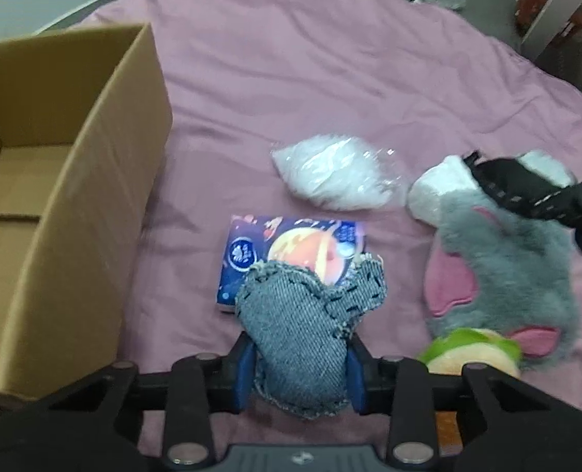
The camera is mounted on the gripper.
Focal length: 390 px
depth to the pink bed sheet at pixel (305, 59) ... 31.4 centimetres
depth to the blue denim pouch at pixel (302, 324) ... 12.7 centimetres
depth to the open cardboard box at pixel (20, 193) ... 21.2 centimetres
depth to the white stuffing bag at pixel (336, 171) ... 20.9 centimetres
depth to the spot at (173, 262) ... 20.1 centimetres
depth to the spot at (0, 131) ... 22.0 centimetres
